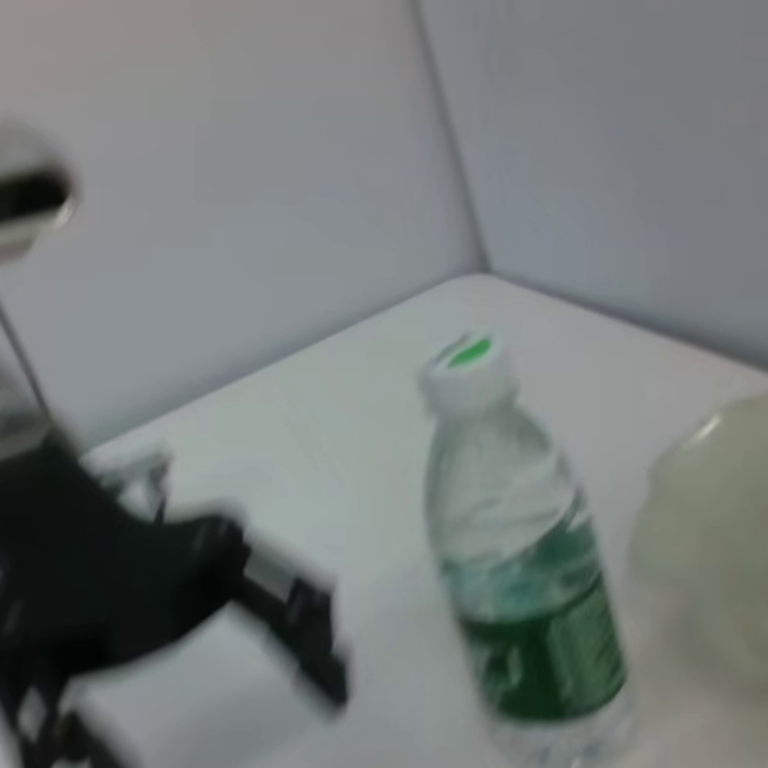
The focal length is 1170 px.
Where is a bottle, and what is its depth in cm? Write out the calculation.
Position in the image: (512, 542)
Edge pixels: (444, 580), (591, 532)
Size in pixels = sqrt((591 - 444)^2 + (580 - 532)^2) = 155 px
Real size ≈ 5.6 cm
Distance from the camera = focal length * real size / size in pixels = 1170 * 5.6 / 155 = 42.3 cm
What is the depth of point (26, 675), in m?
0.402
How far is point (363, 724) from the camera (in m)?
0.524
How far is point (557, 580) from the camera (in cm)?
41.9
